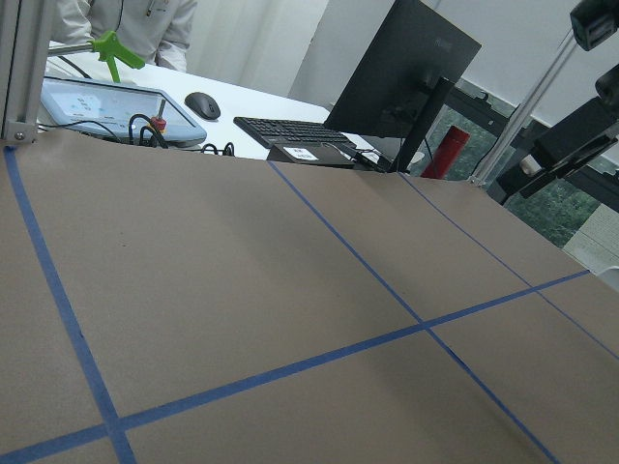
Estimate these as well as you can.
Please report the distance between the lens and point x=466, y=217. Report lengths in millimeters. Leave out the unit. 1034
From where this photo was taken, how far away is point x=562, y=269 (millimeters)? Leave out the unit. 1041
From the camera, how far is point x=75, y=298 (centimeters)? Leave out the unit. 37.3
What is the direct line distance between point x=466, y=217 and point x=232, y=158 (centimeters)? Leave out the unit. 57.8
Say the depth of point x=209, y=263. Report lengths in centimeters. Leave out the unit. 48.8
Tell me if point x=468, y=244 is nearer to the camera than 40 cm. No.
